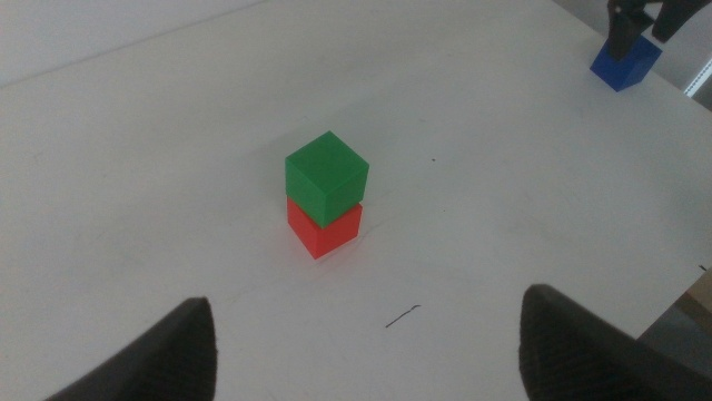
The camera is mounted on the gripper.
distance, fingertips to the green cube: 30.0 centimeters
